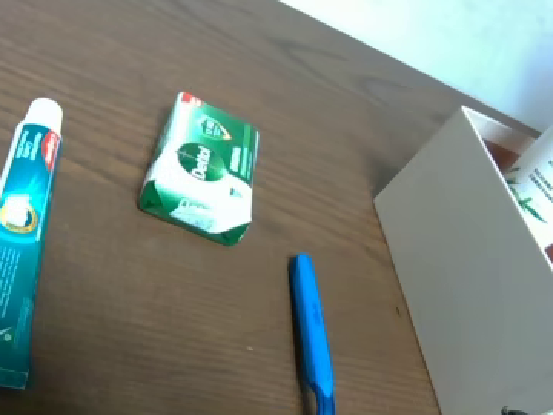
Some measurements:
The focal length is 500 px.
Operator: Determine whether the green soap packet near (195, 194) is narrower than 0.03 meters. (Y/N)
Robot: N
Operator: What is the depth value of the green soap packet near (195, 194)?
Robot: 25.3 centimeters
